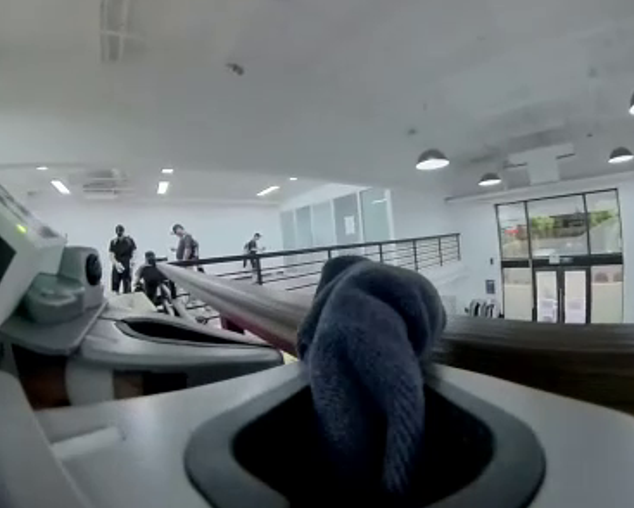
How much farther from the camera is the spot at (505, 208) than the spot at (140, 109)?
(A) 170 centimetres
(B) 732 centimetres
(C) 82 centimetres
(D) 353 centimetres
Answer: D
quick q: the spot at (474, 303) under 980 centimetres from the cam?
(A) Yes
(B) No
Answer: A
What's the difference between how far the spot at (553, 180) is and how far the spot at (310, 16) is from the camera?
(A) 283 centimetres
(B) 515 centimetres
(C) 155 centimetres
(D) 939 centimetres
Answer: C
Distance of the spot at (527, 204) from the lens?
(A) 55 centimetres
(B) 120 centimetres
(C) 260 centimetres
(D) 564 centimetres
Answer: D
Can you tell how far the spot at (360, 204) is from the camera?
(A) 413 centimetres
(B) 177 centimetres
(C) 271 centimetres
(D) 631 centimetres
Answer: D
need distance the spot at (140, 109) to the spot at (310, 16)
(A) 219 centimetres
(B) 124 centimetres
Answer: A
